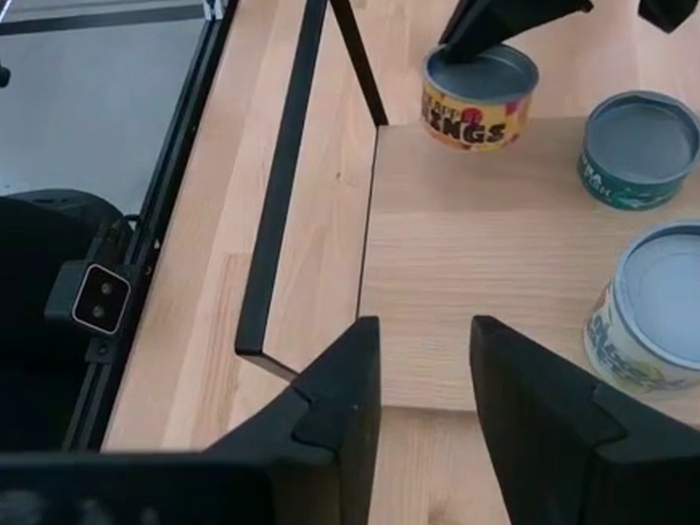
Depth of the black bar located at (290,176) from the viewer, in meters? 0.215 m
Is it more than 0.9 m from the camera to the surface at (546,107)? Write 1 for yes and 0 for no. 0
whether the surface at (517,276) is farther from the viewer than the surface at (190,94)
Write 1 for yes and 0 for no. 0
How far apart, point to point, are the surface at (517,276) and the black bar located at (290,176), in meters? 0.163 m
